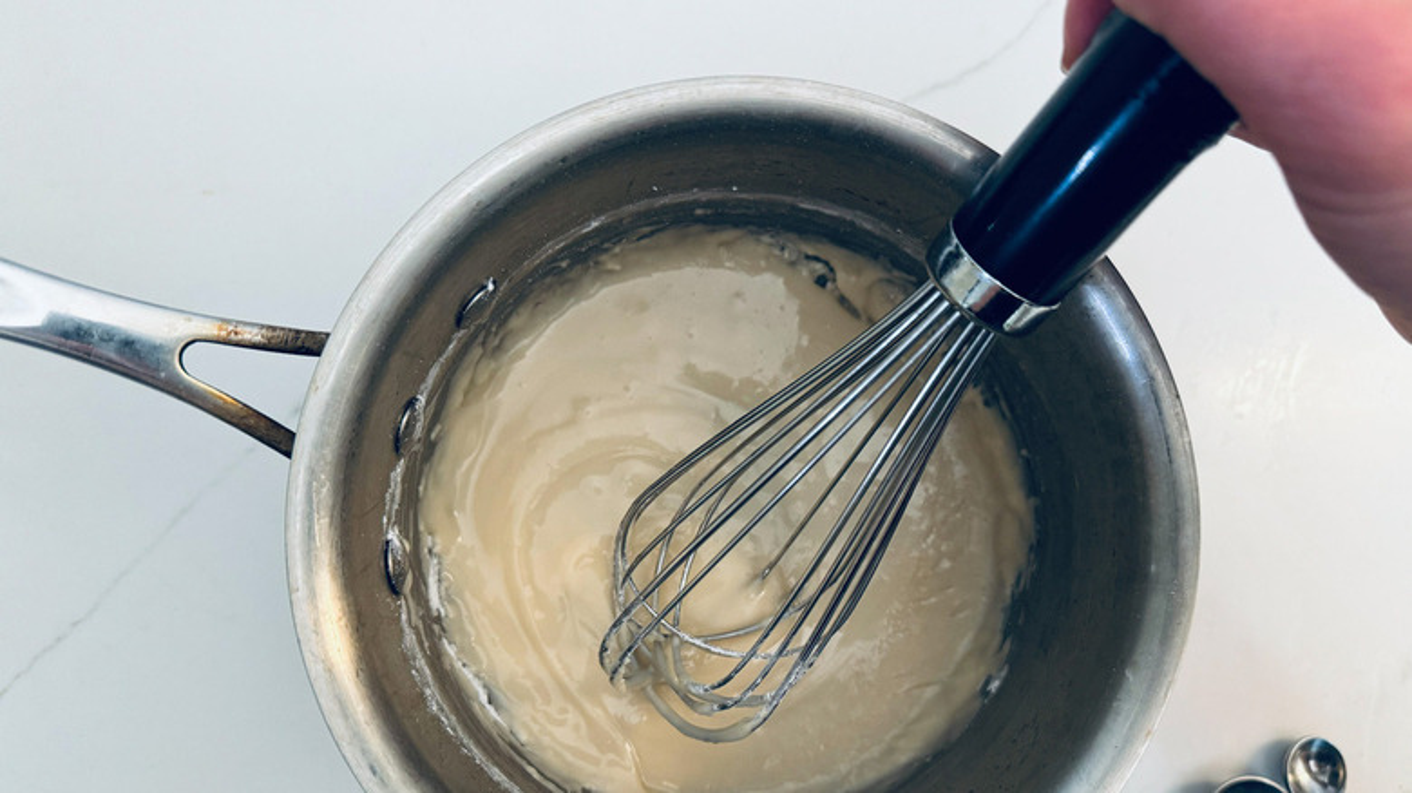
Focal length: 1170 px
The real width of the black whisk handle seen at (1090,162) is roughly 0.023 m.
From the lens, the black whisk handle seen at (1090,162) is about 0.193 m away.
